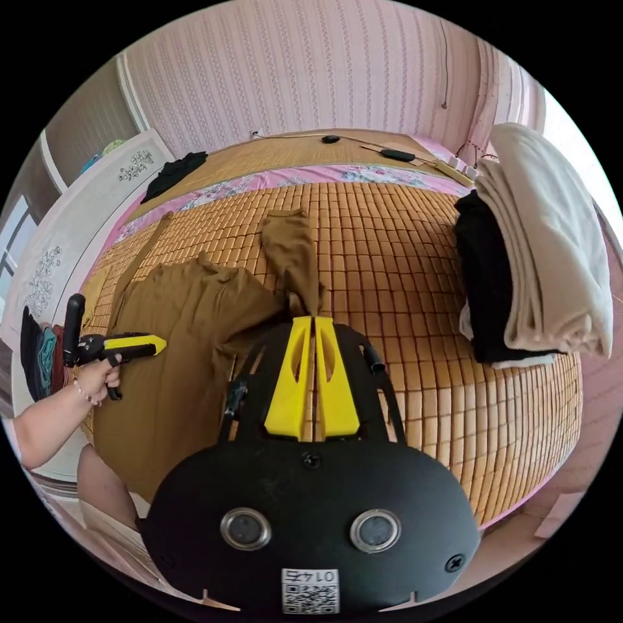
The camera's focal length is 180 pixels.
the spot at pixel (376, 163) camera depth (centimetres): 47.6
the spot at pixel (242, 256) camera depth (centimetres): 32.2
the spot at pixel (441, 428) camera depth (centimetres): 16.9
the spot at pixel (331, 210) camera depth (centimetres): 36.0
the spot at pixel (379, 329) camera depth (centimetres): 23.7
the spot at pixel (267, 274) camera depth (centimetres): 29.4
